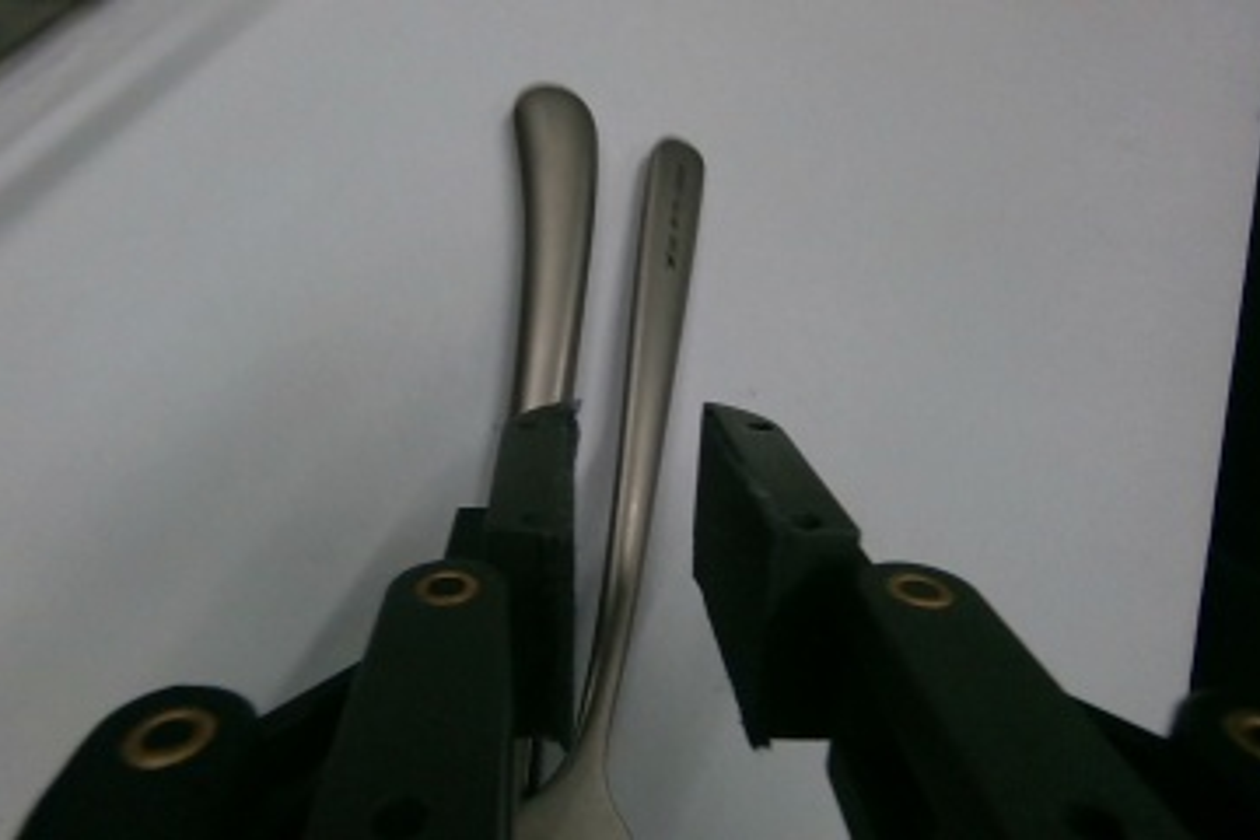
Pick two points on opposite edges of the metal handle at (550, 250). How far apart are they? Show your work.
True size ≈ 1.3 cm
Edge pixels: (525, 250), (587, 250)
Size in pixels = 587 - 525 = 62 px
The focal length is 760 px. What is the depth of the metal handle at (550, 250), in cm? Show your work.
Distance = focal length × true size / size in pixels = 760 × 1.3 / 62 = 15.9 cm
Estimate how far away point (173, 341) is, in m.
0.141
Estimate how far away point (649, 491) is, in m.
0.136
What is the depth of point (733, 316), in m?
0.156
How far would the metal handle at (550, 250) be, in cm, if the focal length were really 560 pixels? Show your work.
Distance = focal length × true size / size in pixels = 560 × 1.3 / 62 = 11.7 cm
